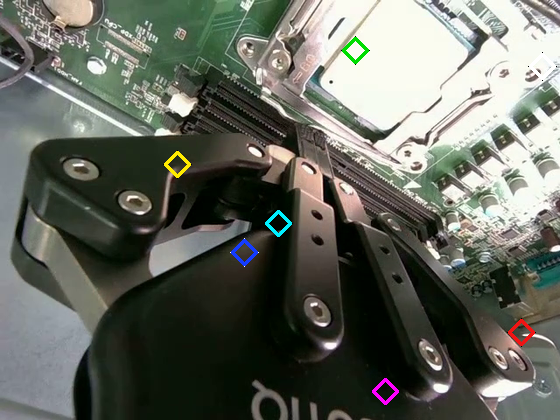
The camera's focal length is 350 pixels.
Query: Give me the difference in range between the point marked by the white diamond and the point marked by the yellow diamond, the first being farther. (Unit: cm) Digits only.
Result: 3.7
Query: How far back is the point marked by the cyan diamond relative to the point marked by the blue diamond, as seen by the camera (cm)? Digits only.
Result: 2.3
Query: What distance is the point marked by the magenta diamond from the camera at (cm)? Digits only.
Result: 6.9
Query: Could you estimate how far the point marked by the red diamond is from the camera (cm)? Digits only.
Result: 20.3
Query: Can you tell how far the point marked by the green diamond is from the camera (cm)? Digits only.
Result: 12.7
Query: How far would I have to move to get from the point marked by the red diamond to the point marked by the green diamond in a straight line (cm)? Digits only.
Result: 19.1
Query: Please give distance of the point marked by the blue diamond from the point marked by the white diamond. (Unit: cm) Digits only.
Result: 13.3
